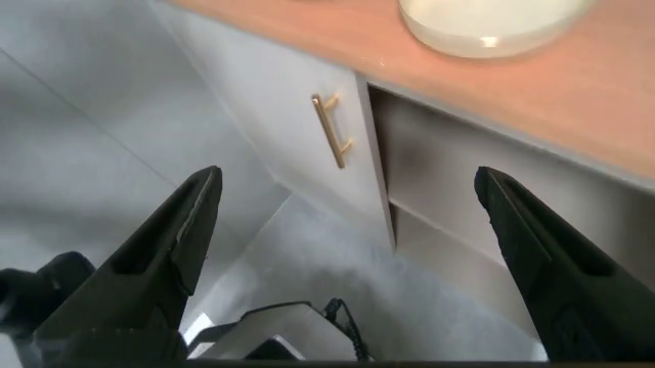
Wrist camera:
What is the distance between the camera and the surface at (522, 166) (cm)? 58.9 cm
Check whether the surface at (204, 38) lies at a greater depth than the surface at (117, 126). no
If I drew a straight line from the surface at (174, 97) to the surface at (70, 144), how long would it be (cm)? 20.2 cm
